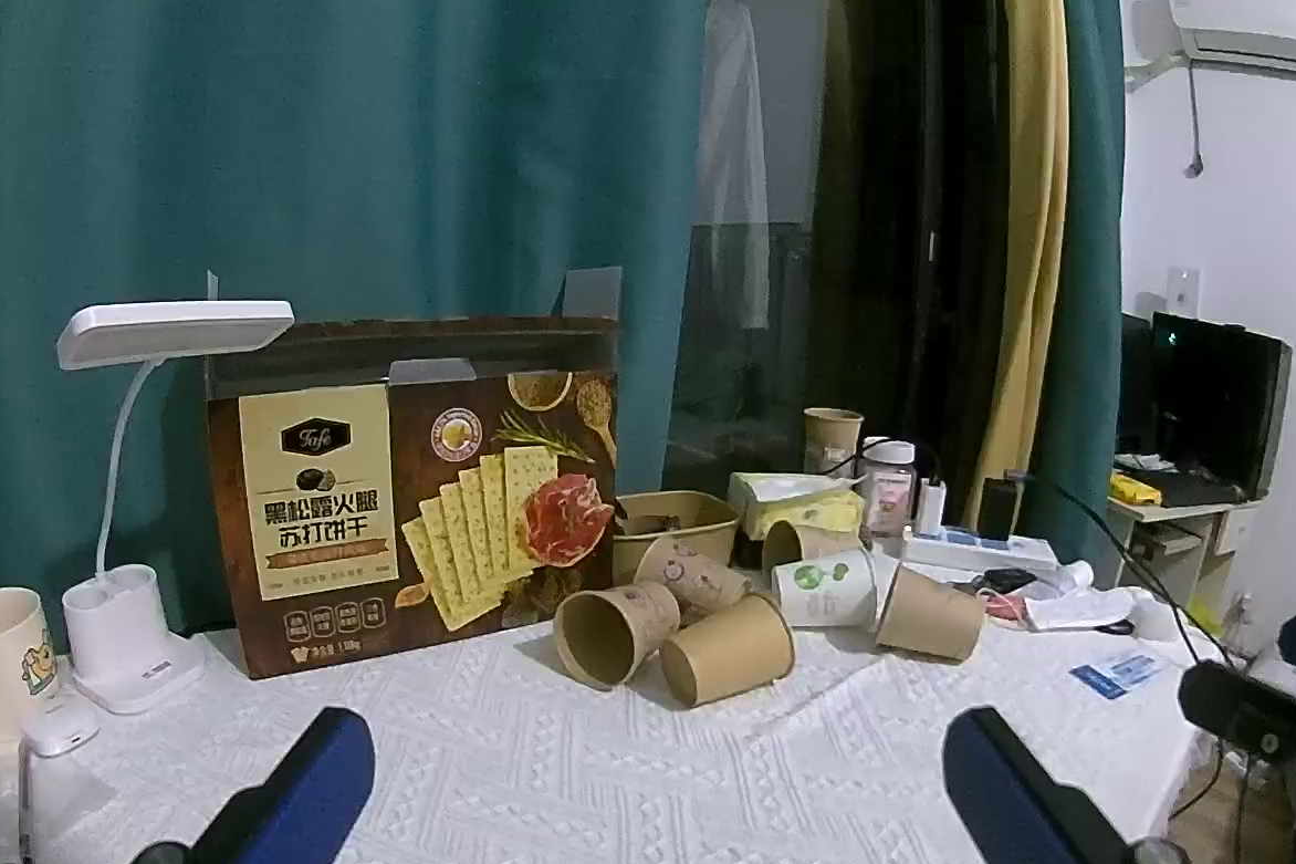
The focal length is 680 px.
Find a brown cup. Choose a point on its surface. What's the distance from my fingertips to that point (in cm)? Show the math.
Where the fingertips would meet: pixel (655, 693), depth ≈ 13.1 cm
Brown cup: pixel (740, 647), depth ≈ 46.2 cm
Ahead = object depth - fingertip depth = 46.2 - 13.1 = 33.1 cm
Right of the fingertips ≈ 5.8 cm
Down from the fingertips ≈ 5.6 cm
Straight-line distance = sqrt(ahead^2 + right^2 + down^2) = sqrt(33.1^2 + 5.8^2 + 5.6^2) = 34.1 cm
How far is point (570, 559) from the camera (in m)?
0.579
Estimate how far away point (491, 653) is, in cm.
52.2
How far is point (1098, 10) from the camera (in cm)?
102.2
